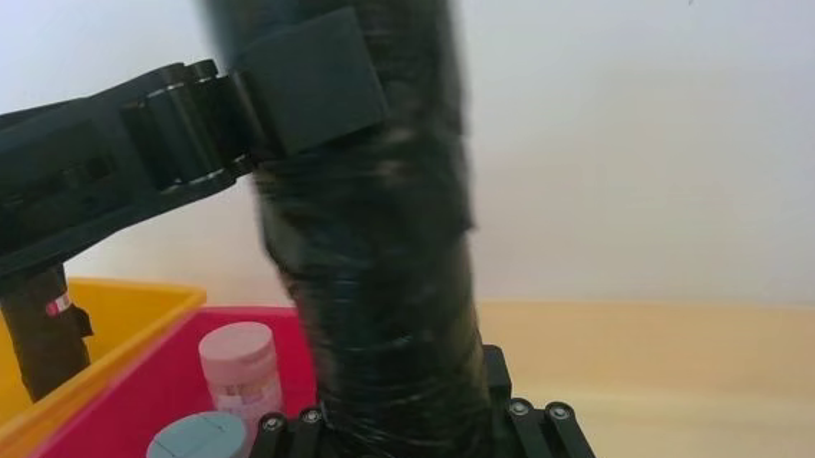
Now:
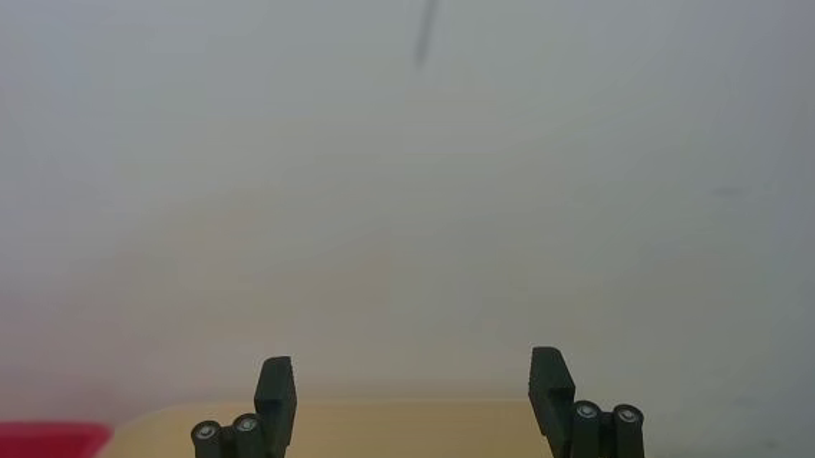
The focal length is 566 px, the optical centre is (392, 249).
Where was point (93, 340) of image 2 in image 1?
hidden
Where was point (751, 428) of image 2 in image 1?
out of view
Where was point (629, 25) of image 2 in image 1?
out of view
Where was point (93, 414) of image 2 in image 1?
hidden
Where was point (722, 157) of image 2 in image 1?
out of view
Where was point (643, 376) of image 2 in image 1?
out of view
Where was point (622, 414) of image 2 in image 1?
on the gripper
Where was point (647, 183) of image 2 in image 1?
out of view
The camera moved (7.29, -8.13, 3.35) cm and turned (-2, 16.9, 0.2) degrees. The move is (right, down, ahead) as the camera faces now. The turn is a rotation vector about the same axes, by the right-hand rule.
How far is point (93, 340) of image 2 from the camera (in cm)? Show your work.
In image 1: hidden, so can't triangulate
Depth by eye ≈ 44.5 cm
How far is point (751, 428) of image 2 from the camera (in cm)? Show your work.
In image 1: out of view, so can't triangulate
Depth by eye ≈ 46.7 cm
